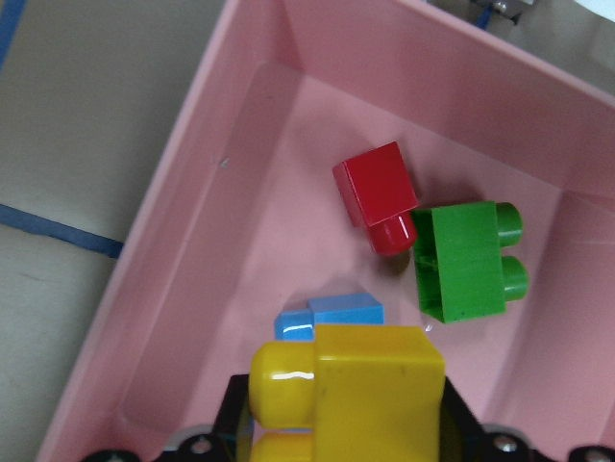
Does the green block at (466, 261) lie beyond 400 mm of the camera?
no
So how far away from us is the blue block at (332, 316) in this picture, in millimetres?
It's about 235 mm away.
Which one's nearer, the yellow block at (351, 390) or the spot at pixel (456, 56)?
The nearer one is the yellow block at (351, 390).
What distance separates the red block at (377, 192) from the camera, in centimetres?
23.4 cm, roughly.
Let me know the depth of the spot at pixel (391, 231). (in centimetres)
It's about 23.8 cm away.
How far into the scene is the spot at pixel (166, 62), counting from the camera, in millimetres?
The camera is 246 mm from the spot at pixel (166, 62).
